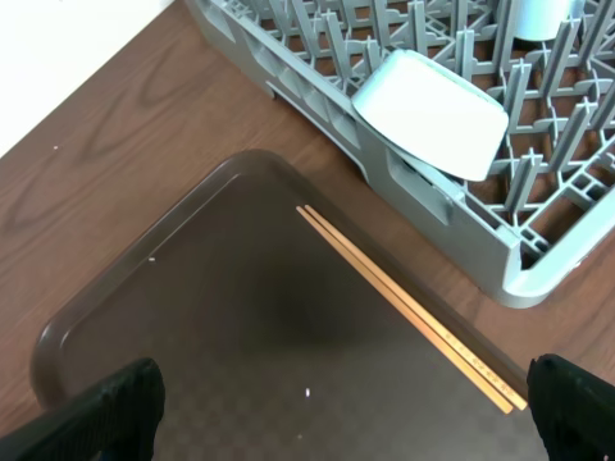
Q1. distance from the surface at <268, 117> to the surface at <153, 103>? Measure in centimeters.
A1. 15.4 cm

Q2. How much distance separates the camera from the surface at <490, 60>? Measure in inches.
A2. 15.2 in

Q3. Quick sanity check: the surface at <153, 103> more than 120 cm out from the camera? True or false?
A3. false

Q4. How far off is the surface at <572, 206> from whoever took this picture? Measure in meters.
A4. 0.316 m

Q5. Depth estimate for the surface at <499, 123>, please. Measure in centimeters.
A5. 27.0 cm

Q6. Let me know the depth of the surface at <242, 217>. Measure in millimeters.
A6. 405 mm

